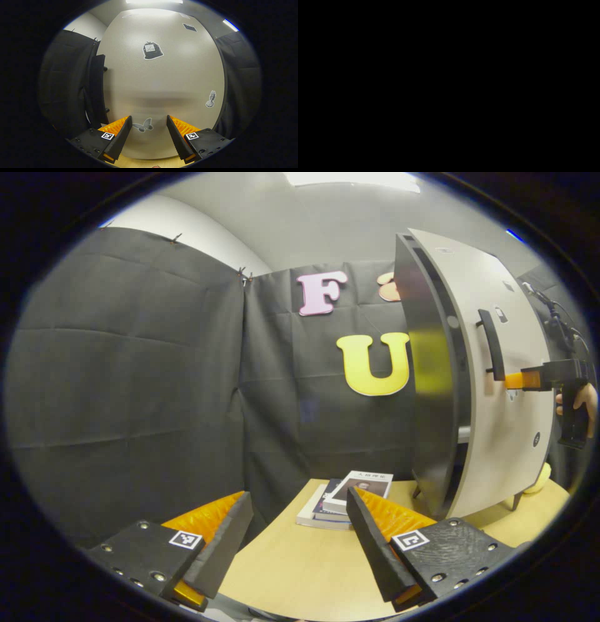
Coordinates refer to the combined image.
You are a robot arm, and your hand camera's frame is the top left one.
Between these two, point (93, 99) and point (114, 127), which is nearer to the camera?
point (114, 127)

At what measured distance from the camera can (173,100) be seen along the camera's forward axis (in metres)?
0.140

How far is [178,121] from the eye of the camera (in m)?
0.109

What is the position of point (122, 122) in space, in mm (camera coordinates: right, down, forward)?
(-50, 76, 112)

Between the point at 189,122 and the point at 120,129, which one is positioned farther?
the point at 189,122

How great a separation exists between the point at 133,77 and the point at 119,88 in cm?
4.1

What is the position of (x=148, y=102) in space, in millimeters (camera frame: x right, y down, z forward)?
(-2, 37, 142)

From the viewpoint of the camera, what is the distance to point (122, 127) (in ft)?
0.302

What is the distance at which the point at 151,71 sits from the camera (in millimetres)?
141

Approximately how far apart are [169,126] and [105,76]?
7.15 inches

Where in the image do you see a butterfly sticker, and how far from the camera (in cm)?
[143,126], 14.3 cm

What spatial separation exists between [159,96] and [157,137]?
12.5 centimetres

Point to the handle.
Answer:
(97,90)

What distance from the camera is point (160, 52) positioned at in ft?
0.461

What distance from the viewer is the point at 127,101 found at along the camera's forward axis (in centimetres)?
14.4

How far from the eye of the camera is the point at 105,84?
146 millimetres

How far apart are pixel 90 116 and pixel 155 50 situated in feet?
0.820

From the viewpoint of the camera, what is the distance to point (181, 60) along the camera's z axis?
0.138m
